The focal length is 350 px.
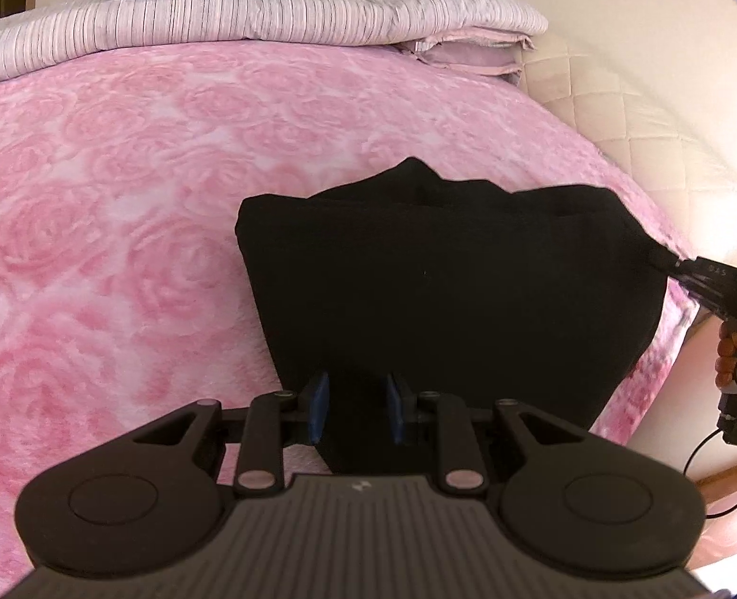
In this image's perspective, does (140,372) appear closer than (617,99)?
Yes

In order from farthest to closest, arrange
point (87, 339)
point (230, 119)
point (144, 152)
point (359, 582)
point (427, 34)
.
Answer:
point (427, 34) → point (230, 119) → point (144, 152) → point (87, 339) → point (359, 582)

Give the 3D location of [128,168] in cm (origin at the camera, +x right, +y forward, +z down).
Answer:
(-21.9, 25.2, -11.8)

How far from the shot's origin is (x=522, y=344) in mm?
197

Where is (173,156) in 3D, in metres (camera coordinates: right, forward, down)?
(-0.185, 0.278, -0.135)

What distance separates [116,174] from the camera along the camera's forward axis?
24.2 cm

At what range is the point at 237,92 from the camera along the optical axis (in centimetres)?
39.6

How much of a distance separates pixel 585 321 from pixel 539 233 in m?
0.081

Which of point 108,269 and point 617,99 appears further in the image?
point 617,99

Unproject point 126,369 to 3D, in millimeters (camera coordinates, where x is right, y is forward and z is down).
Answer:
(-126, 152, 37)

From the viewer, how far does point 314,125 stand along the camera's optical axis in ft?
1.259

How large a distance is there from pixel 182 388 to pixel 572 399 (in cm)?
22.0

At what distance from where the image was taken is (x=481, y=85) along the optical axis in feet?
2.564

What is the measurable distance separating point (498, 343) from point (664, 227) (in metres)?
0.767

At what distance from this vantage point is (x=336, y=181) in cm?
31.8

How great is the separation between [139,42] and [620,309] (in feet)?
2.674

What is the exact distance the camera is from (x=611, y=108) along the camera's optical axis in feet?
2.414

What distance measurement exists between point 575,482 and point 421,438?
49mm

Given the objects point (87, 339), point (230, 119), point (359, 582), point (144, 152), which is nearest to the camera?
point (359, 582)

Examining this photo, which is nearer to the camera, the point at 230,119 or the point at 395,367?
the point at 395,367

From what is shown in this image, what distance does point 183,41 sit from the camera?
1.532ft

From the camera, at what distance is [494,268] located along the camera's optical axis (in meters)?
0.224

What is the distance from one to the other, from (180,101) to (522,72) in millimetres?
1077
